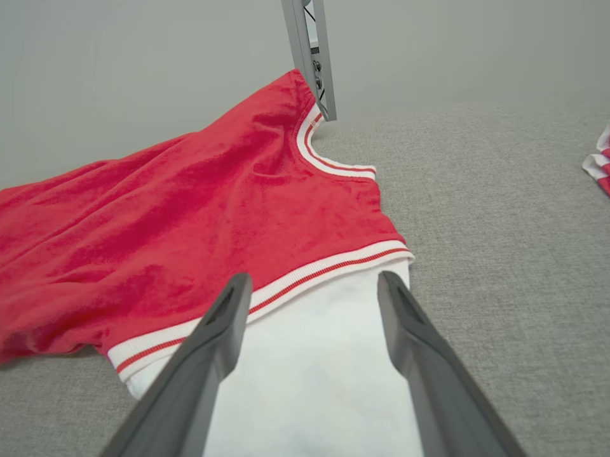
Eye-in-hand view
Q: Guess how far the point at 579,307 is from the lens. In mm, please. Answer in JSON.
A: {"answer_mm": 137}
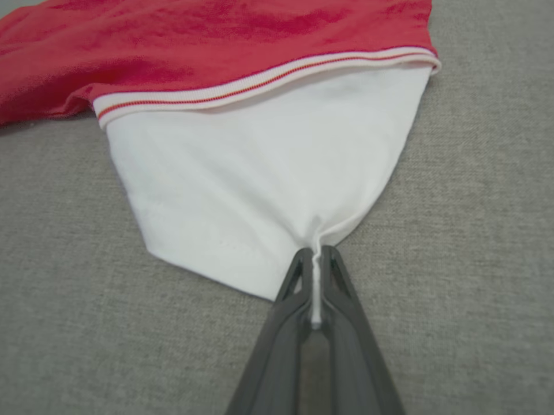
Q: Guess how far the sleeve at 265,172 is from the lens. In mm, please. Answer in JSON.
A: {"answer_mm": 115}
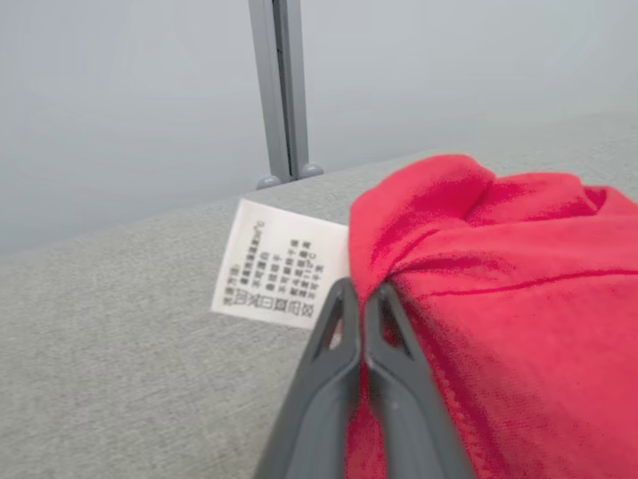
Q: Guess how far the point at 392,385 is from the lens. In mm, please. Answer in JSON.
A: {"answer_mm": 73}
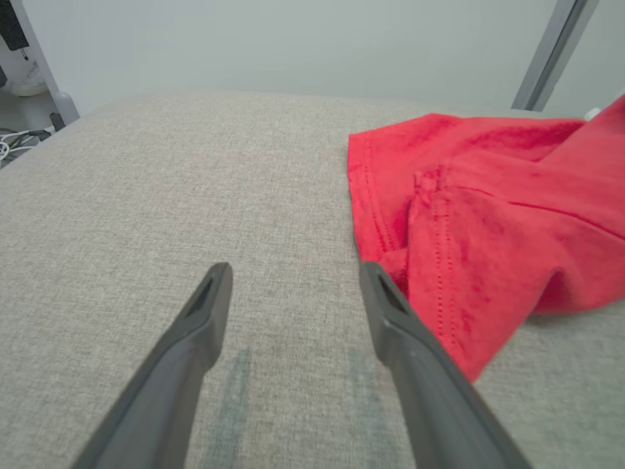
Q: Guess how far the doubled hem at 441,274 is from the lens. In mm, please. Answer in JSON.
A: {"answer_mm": 136}
